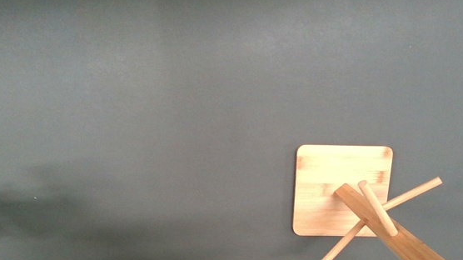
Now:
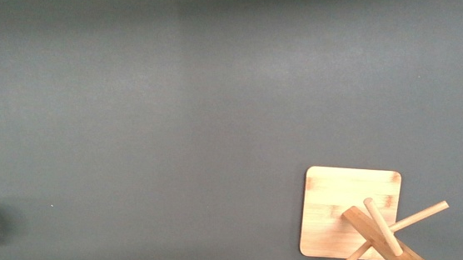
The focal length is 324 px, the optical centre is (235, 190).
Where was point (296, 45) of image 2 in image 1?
[281, 17]
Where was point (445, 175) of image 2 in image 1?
[436, 148]
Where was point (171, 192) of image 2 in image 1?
[158, 177]
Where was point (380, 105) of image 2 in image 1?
[371, 78]
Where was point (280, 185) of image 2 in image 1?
[270, 165]
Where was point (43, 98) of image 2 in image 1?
[15, 85]
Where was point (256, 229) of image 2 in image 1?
[248, 211]
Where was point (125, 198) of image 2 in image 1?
[111, 187]
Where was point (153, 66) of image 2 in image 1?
[131, 45]
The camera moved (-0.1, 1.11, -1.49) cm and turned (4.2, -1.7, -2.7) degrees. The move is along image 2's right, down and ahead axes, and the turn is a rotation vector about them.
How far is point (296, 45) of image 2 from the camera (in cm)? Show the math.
In image 1: (281, 17)
Lens distortion: small
With the camera's turn undone = (281, 17) rotated by (-4.2, 1.7, 2.7) degrees = (296, 48)
Disparity in y = 48 − 45 = 3 px, too small to triangulate
Estimated depth ≈ 53.2 cm
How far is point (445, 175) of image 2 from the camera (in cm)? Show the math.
In image 1: (436, 148)
Lens distortion: small
With the camera's turn undone = (436, 148) rotated by (-4.2, 1.7, 2.7) degrees = (450, 181)
Disparity in y = 181 − 175 = 6 px, too small to triangulate
Estimated depth ≈ 55.0 cm
